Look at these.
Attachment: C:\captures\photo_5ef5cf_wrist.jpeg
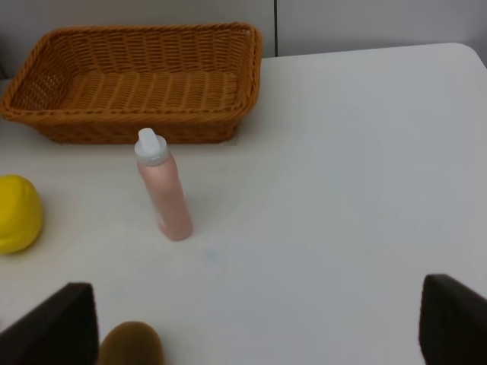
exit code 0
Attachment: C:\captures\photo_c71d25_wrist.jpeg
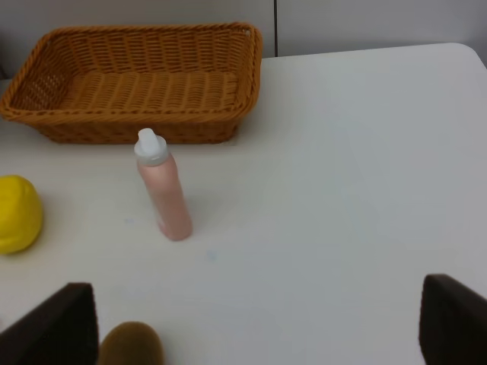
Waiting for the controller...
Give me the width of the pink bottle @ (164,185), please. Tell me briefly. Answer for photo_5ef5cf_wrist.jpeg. Somewhere near 1.2 inches.
